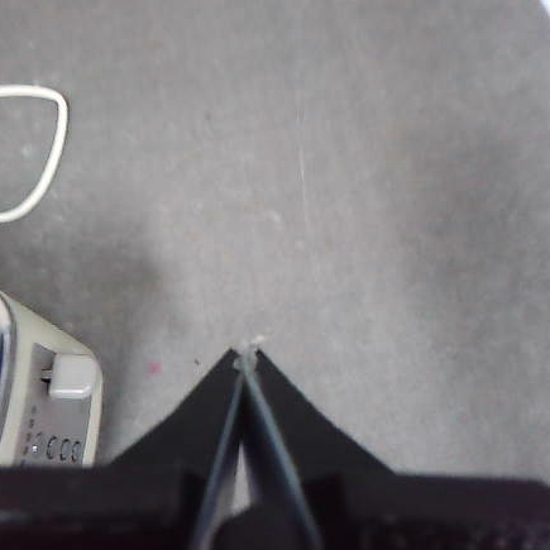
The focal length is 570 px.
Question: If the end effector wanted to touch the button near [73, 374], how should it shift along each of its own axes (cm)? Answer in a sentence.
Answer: To land the fingertips on the button near [73, 374], translate the gripper 11.1 centimetres to the left, 12.8 centimetres down and 18.6 centimetres forward.

